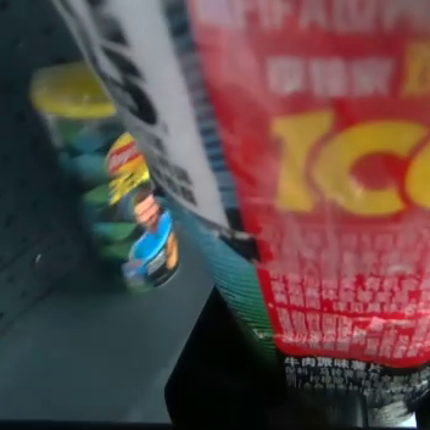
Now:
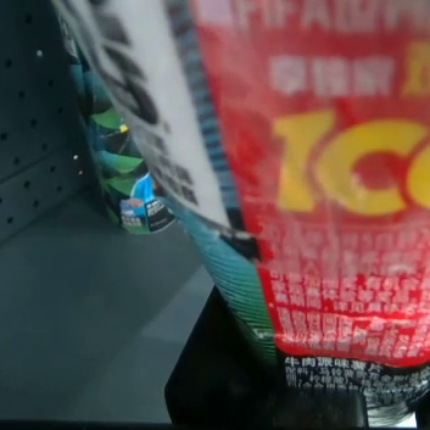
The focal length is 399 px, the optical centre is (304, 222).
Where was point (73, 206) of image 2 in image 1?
[81, 272]
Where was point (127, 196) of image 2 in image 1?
[126, 260]
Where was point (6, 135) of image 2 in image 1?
[11, 219]
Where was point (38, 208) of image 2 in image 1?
[48, 280]
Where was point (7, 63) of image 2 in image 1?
[5, 157]
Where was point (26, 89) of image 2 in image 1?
[24, 176]
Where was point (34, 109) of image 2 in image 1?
[34, 191]
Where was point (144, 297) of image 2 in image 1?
[153, 352]
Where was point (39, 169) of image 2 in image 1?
[45, 244]
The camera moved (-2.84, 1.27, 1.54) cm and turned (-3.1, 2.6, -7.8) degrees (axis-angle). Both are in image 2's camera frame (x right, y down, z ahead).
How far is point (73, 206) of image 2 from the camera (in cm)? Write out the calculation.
In image 1: (81, 272)
Lens distortion: small
Corrected for the turn = (81, 272) rotated by (3.1, -2.6, 7.8) degrees = (54, 219)
Parallax in x = 54 - 73 = -19 px
Pixels from centre = 54 - 304 = -250 px
Depth = (focal length · move right - pixels from centre · move ahead) / parallax = (399 · (-2.84) - (-250) · 1.54) / (-19) = (-1133.16 - (-385)) / (-19) = -748.16 / (-19) = 39.4 cm
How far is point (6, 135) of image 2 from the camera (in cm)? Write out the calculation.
In image 1: (11, 219)
Lens distortion: too large to triangulate
Estimated depth ≈ 30.4 cm
